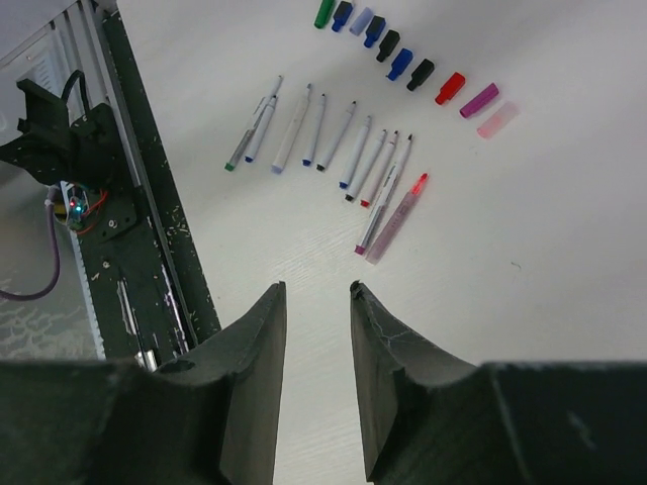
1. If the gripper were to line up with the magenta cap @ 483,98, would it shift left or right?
right
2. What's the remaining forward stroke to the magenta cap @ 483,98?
10.6 inches
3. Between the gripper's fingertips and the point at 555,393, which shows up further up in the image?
the gripper's fingertips
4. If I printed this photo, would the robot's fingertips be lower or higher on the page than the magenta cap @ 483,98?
lower
